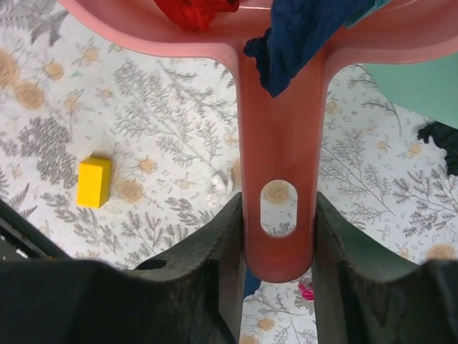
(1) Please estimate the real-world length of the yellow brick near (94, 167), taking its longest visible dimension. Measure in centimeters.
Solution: close to 5.5 cm
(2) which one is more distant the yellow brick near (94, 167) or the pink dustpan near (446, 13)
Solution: It's the yellow brick.
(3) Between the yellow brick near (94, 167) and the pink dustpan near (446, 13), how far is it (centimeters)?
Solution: About 37.5 cm.
